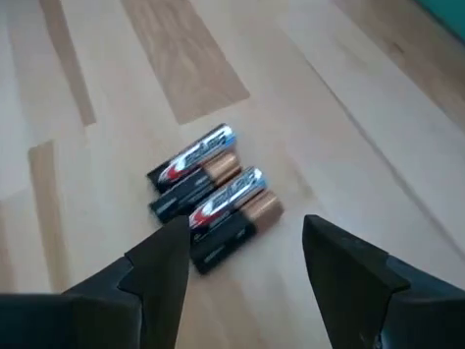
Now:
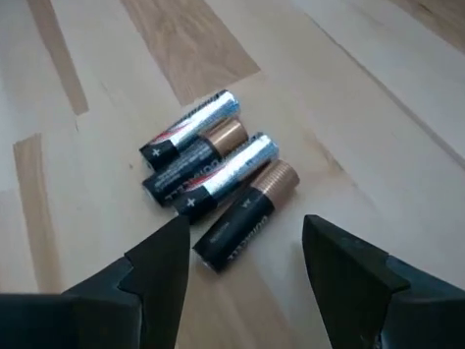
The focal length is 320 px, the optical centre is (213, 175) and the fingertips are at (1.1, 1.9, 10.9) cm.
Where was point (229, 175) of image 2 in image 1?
[224, 203]
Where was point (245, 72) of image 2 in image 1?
[237, 97]
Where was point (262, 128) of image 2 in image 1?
[253, 161]
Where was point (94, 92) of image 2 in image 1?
[101, 105]
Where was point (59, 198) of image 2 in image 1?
[70, 202]
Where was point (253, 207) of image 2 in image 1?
[241, 229]
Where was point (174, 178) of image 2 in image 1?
[176, 202]
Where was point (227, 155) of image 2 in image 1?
[223, 185]
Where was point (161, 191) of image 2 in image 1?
[164, 212]
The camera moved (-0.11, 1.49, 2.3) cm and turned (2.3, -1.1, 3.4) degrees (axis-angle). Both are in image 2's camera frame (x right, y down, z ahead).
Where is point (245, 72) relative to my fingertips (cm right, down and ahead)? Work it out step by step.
Match in image 1: (237, 97)
Lens distortion: small
Corrected for the turn = (237, 97) rotated by (-2.3, 1.1, -3.4) degrees = (239, 109)
Disparity in y = 109 - 72 = 37 px
Pixels from centre = 109 - 175 = -66 px
Depth = (focal length * move down - pixels from centre * move ahead) / disparity = (320 * 1.49 - (-66) * 2.3) / 37 = (476.8 - (-151.8)) / 37 = 628.6 / 37 = 17.0 cm
Right of the camera = (x - centre x) * depth / focal length = (245 - 213) * 17.0 / 320 = 1.7 cm
Down from the camera = (y - centre y) * depth / focal length = (72 - 175) * 17.0 / 320 = -5.5 cm
Offset = (right, down, depth) - fingertips = (1.7, -5.5, 17.0) - (1.1, 1.9, 10.9) = (0.6, -7.4, 6.1) cm
Would closing now pinch that exact spot? no
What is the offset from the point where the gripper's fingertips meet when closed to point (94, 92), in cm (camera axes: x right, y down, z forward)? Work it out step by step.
Match in image 1: (101, 105)
Lens distortion: small
Corrected for the turn = (101, 105) rotated by (-2.3, 1.1, -3.4) degrees = (105, 125)
Disparity in y = 125 - 92 = 33 px
Pixels from centre = 125 - 175 = -50 px
Depth = (focal length * move down - pixels from centre * move ahead) / disparity = (320 * 1.49 - (-50) * 2.3) / 33 = (476.8 - (-115)) / 33 = 591.8 / 33 = 17.9 cm
Right of the camera = (x - centre x) * depth / focal length = (94 - 213) * 17.9 / 320 = -6.7 cm
Down from the camera = (y - centre y) * depth / focal length = (92 - 175) * 17.9 / 320 = -4.6 cm
Offset = (right, down, depth) - fingertips = (-6.7, -4.6, 17.9) - (1.1, 1.9, 10.9) = (-7.8, -6.5, 7.0) cm
Would closing now pinch that exact spot? no
